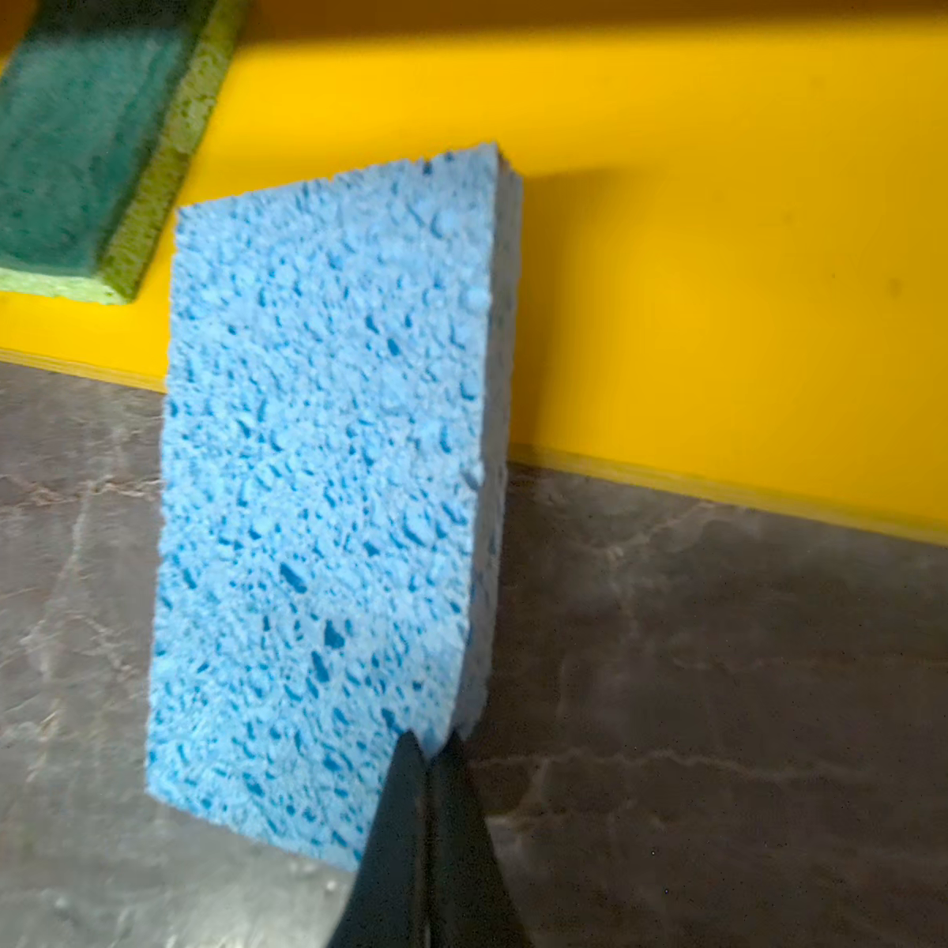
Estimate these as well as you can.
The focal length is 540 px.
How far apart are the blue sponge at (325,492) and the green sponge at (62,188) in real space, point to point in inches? Approximately 4.9 in
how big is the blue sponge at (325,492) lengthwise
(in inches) Approximately 4.6 in
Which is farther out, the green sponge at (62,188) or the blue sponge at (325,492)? The green sponge
